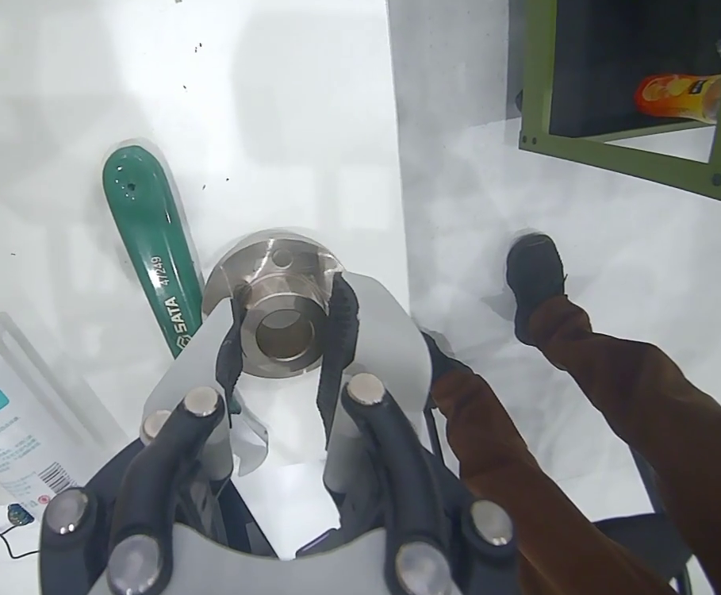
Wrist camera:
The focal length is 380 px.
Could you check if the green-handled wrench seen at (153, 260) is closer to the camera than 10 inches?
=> yep
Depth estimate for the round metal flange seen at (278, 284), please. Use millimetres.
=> 120 millimetres
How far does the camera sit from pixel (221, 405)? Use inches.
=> 3.2 inches
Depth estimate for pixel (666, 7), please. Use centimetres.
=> 59.0 centimetres
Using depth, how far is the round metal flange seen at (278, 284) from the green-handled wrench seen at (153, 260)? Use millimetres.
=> 47 millimetres
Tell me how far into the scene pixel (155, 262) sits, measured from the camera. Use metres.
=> 0.124 metres
